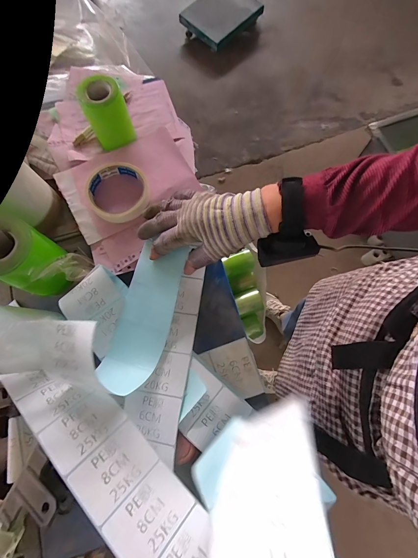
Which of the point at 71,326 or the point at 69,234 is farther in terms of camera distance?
the point at 69,234

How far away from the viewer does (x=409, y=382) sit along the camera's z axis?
240mm

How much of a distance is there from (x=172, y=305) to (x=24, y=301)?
8.40 inches

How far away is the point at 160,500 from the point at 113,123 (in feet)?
1.545

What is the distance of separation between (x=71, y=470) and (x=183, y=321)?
187 mm

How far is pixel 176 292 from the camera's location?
14.57 inches

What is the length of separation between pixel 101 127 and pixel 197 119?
51.40 inches

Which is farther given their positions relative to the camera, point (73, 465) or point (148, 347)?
point (148, 347)

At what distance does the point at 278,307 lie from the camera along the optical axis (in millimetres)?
1226

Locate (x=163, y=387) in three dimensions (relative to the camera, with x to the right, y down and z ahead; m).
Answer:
(-0.055, 0.132, 0.336)

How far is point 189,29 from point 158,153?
1.965 m

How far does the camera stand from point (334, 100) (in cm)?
172.6

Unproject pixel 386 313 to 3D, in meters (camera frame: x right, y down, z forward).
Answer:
(0.218, 0.042, 0.337)

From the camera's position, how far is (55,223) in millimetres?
411

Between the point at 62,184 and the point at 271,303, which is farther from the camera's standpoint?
the point at 271,303

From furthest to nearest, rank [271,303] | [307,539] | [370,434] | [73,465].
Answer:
[271,303], [370,434], [73,465], [307,539]

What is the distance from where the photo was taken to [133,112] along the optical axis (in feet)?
1.536

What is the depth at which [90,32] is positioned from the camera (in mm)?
845

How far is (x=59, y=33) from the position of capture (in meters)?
0.789

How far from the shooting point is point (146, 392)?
33.5 centimetres

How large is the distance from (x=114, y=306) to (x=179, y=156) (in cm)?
25.4

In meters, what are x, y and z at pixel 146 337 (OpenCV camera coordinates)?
(-0.081, 0.076, 0.358)

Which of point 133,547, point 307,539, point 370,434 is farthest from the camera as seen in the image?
point 370,434
